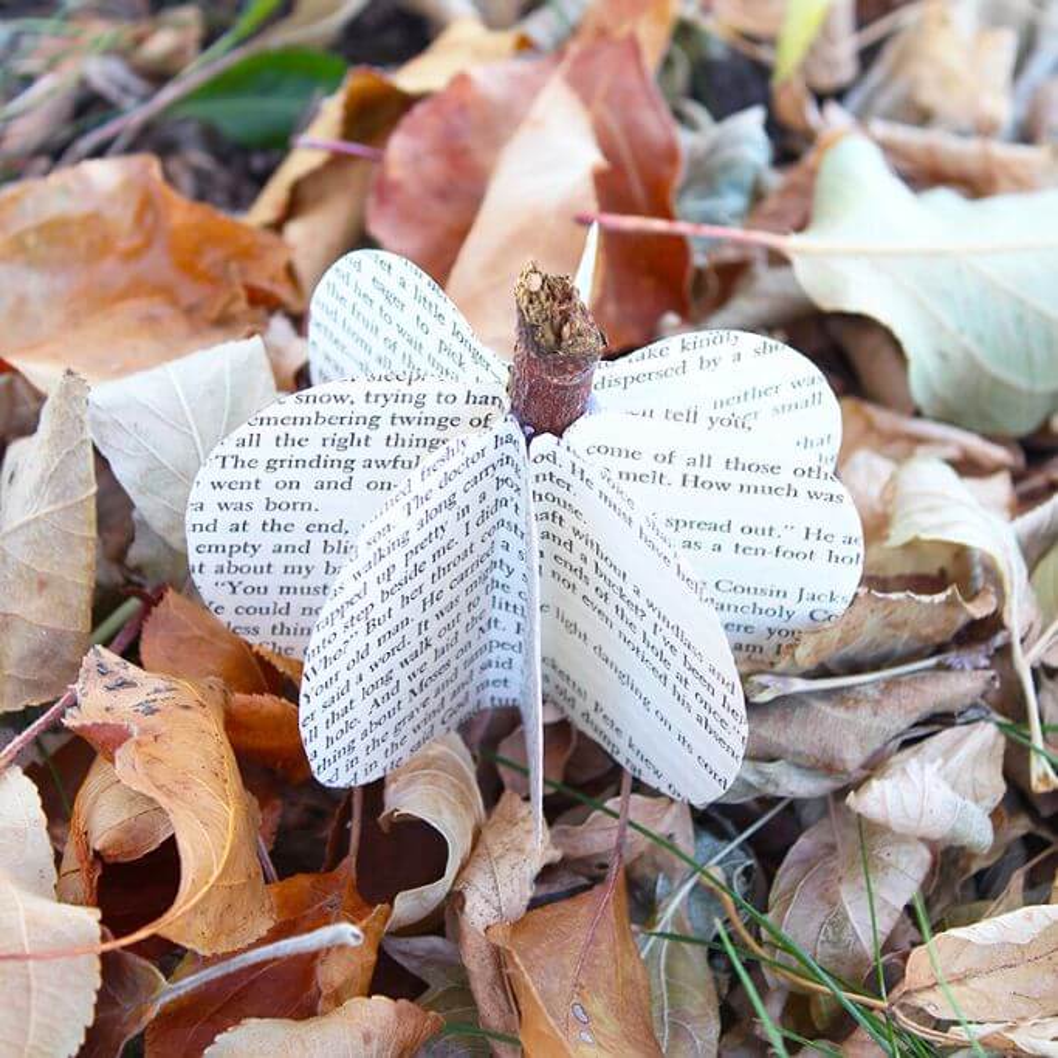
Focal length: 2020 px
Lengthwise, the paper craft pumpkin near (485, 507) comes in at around ninety millimetres.
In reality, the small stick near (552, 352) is eleven millimetres wide.
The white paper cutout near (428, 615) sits two hundred sixty-nine millimetres from the camera.
